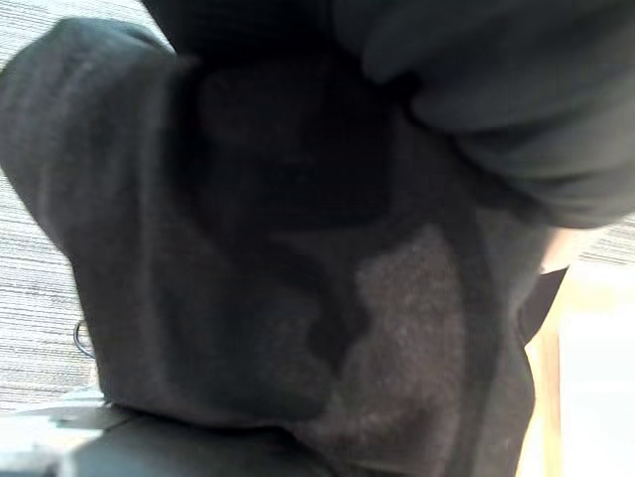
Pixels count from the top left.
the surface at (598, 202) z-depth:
5.9 cm
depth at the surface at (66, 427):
6.3 cm
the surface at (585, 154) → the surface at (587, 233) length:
2.5 cm
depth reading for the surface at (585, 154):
5.1 cm
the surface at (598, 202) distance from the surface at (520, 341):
3.3 cm
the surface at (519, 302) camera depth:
6.7 cm
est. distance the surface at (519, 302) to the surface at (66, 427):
10.1 cm
